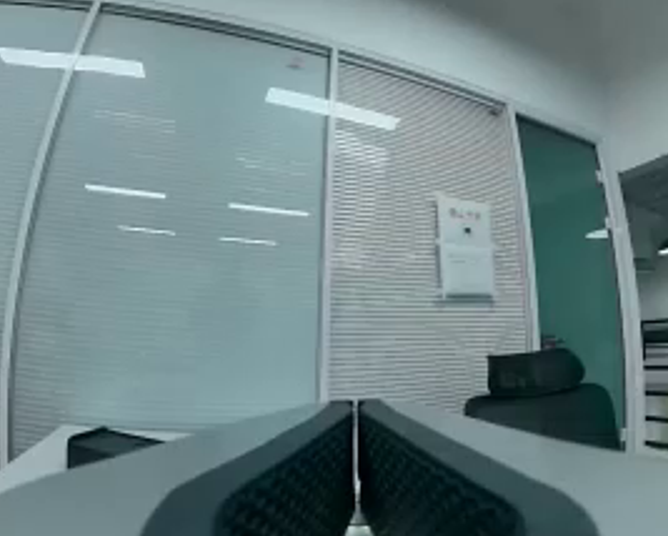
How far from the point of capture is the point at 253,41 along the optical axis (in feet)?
4.761

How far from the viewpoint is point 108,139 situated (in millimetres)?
1201

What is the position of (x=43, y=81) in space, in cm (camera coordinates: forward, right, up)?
(112.1, -110.4, 66.8)

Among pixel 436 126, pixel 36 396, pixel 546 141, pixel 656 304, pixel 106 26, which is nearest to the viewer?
pixel 36 396

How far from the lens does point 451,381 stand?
152.5 centimetres

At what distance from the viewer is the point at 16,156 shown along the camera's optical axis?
1.066 meters

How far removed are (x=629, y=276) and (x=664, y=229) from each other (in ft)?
7.035

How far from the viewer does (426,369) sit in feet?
4.914

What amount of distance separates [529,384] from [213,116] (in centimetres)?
146.0

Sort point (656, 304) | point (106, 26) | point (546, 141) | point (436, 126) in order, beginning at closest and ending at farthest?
point (106, 26)
point (436, 126)
point (546, 141)
point (656, 304)

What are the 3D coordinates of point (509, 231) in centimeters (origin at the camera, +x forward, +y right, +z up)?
(176.1, 87.1, 16.9)

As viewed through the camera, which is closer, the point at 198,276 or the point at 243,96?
the point at 198,276

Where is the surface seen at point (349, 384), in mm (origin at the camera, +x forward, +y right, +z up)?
(1383, 53, -432)

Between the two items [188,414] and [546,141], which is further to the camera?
[546,141]

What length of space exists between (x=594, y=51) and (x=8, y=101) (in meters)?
3.656

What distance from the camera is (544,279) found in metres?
1.818

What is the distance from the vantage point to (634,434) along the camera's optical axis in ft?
6.044

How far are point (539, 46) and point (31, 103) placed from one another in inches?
115.19

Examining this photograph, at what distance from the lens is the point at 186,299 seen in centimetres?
123.6

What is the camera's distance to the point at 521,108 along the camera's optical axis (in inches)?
75.91

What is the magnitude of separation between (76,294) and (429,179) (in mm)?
1467

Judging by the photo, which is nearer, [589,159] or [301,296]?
[301,296]

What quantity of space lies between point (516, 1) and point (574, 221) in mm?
1678
